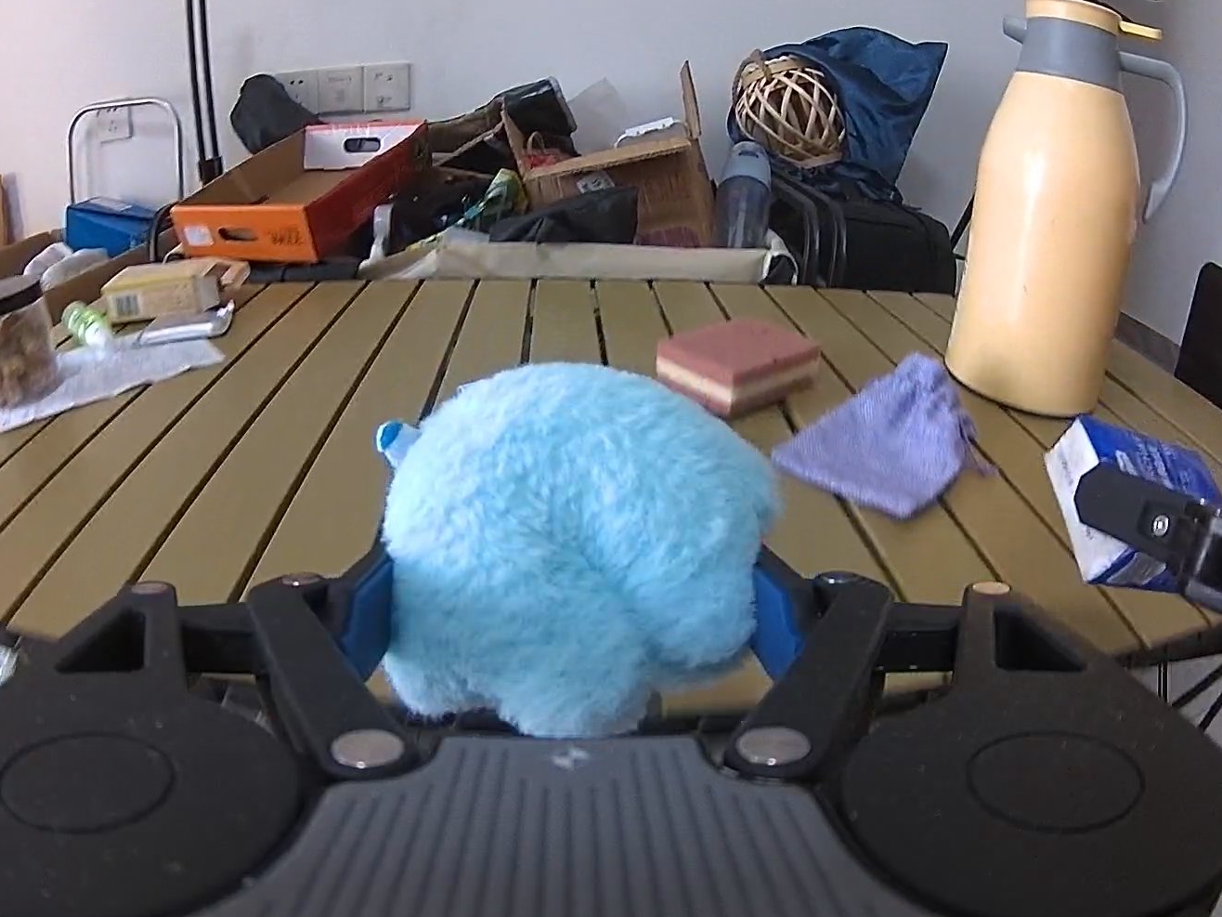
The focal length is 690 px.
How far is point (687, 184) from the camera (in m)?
0.847
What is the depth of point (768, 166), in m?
0.879
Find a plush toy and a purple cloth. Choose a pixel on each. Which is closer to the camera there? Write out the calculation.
Plush toy: pixel (575, 528), depth ≈ 12.2 cm
Purple cloth: pixel (890, 449), depth ≈ 38.5 cm
Compare the depths: 12.2 < 38.5
Answer: plush toy
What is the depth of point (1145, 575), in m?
0.148
